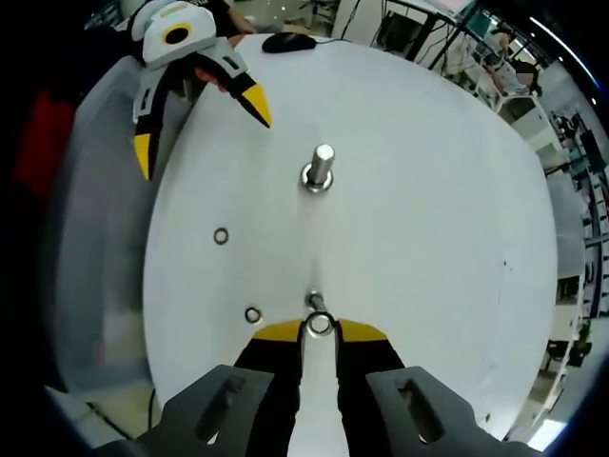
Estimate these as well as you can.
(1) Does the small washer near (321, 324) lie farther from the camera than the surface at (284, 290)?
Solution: no
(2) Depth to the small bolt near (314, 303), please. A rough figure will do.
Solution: 8 inches
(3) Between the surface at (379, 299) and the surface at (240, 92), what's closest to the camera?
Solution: the surface at (240, 92)
